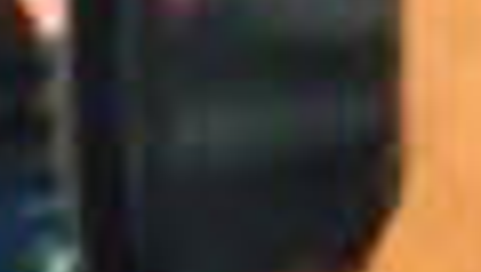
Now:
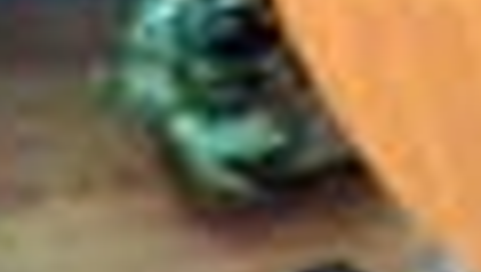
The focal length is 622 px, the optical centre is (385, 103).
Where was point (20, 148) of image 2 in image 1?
out of view
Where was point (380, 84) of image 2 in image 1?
out of view
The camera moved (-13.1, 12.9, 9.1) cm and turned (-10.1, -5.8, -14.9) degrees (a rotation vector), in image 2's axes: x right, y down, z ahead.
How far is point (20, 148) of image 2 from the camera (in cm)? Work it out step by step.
Same point in image 1: out of view, so can't triangulate
Depth ≈ 118.0 cm
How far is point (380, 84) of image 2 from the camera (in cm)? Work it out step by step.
Same point in image 1: out of view, so can't triangulate
Depth ≈ 38.8 cm
